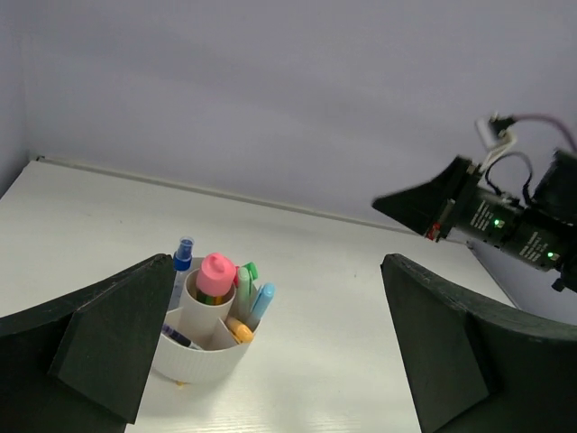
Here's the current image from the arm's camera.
> Which side of the fingers is the light-blue marker at (265, 295) on, and how far over in cm? Answer in JSON. Use signs: + is left.
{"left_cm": 2.4}
